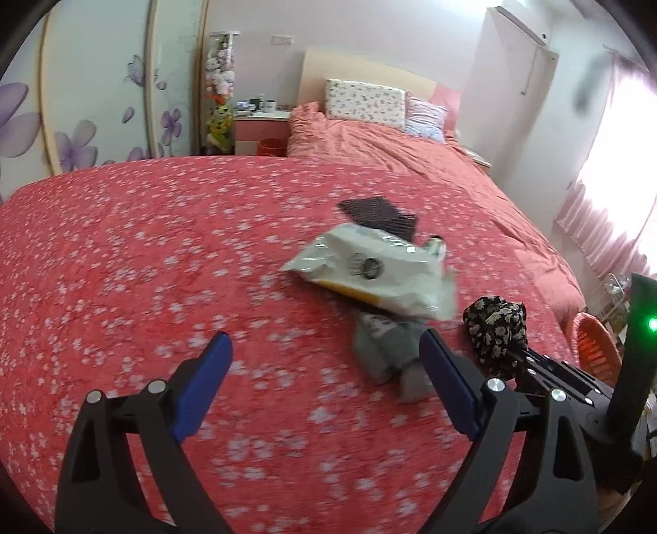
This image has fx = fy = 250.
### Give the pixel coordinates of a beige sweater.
The camera can't see the beige sweater from here.

### whats closer to the camera point x=389, y=359 or the bed @ x=123, y=255
Reply in plain English.
Point x=389, y=359 sits closer.

### how far apart point x=523, y=152 and the headboard @ x=370, y=72
[cm] Reply in plain English.
It's about 204.8 centimetres.

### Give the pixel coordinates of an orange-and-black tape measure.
I'd need a view that shows the orange-and-black tape measure, and this one doesn't.

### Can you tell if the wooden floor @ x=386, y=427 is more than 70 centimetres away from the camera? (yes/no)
This photo doesn't show any wooden floor.

